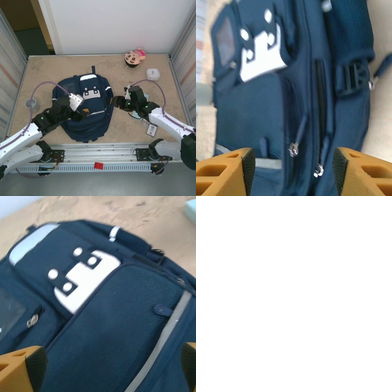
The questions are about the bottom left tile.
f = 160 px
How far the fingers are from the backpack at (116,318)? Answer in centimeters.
11.6 centimeters
